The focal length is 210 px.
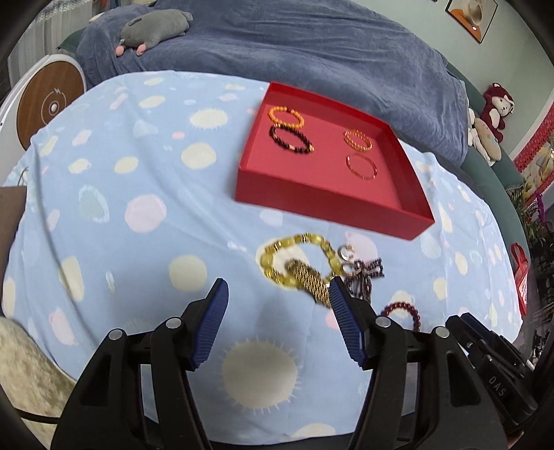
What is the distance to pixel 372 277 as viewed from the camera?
0.682 ft

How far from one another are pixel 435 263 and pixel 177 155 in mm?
382

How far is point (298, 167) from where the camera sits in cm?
27.1

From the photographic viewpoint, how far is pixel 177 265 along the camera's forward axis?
0.552 feet

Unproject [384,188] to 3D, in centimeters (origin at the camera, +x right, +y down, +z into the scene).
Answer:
(16.6, -5.7, 29.8)

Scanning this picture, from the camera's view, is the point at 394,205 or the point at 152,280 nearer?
the point at 152,280

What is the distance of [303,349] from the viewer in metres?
0.157

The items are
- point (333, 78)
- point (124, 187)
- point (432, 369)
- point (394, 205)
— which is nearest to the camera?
point (432, 369)

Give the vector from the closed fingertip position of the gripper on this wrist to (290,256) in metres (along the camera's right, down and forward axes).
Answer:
(0.013, -0.005, 0.071)

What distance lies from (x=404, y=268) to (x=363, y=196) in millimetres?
112

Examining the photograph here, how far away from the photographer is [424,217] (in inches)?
9.16

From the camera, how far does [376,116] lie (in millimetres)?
806

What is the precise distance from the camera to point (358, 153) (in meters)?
0.328

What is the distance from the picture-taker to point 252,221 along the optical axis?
0.695 feet

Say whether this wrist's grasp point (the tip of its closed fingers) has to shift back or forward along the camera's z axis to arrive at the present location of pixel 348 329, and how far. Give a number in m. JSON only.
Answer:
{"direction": "back", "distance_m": 0.047}

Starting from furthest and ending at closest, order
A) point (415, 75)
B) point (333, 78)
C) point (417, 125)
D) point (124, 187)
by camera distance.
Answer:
point (415, 75) > point (417, 125) > point (333, 78) > point (124, 187)

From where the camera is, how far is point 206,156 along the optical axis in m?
0.244

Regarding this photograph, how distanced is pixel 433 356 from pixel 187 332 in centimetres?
9.4

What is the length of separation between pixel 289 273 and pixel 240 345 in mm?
79

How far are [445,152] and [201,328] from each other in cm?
135.3

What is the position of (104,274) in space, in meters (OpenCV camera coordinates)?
(-0.155, 0.044, 0.141)

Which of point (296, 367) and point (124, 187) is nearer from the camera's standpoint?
point (296, 367)

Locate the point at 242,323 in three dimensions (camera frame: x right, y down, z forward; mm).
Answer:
(-28, 79, 158)

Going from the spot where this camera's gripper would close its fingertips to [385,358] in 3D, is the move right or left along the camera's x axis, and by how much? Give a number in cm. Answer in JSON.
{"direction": "right", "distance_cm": 3.6}

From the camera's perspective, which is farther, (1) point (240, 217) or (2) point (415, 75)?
(2) point (415, 75)

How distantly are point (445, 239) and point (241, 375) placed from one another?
0.360 m

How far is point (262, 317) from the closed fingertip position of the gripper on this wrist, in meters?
0.055
